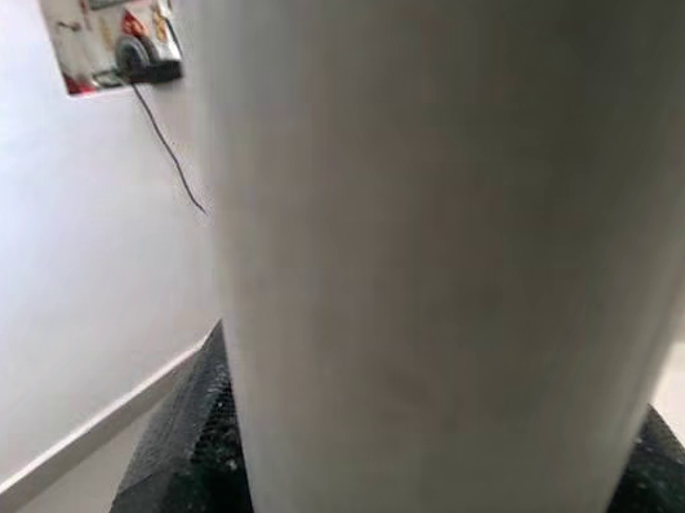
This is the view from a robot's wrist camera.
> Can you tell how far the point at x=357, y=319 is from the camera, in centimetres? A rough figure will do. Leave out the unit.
5
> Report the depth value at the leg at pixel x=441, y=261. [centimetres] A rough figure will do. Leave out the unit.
5
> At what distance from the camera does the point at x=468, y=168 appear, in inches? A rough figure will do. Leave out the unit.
2
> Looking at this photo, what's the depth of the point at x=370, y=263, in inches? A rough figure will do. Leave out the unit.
2
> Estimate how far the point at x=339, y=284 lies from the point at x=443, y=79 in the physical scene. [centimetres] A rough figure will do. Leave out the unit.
2
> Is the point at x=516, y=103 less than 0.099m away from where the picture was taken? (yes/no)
yes
